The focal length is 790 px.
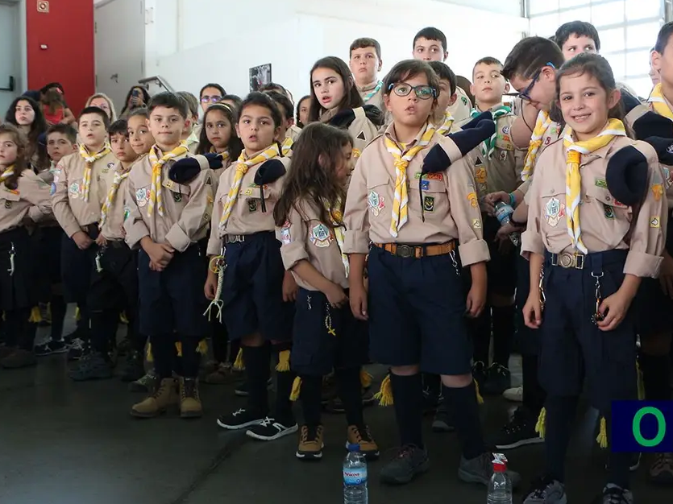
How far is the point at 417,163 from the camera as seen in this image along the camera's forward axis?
2.66 meters

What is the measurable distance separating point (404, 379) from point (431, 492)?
385 millimetres

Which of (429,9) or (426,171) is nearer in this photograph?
(426,171)

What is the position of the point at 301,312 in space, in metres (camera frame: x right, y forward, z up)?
(-0.13, 3.05, -0.23)

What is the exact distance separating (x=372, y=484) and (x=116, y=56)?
9500 millimetres

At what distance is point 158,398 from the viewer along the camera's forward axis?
374 cm

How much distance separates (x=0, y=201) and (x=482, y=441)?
3.49 m

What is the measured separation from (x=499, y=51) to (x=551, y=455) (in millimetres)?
12796

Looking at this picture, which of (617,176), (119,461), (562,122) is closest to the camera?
(617,176)

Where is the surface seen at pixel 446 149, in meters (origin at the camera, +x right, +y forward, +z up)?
(0.37, 2.60, 0.34)

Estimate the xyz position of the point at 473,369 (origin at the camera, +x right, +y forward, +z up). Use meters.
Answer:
(0.65, 3.71, -0.56)

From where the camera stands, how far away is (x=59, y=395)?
4169mm

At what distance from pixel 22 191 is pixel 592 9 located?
11283 millimetres

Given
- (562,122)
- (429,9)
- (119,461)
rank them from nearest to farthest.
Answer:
(562,122) < (119,461) < (429,9)

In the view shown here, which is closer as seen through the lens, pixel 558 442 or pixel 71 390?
pixel 558 442

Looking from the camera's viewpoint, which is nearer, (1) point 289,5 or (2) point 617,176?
(2) point 617,176

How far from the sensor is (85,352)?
464cm

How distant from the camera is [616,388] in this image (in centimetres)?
224

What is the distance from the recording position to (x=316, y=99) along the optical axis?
392cm

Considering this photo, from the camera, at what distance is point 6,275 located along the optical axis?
16.1 ft

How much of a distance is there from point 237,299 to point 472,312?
1144 millimetres

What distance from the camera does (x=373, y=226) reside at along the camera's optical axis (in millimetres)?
2760

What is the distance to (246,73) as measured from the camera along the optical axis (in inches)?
357
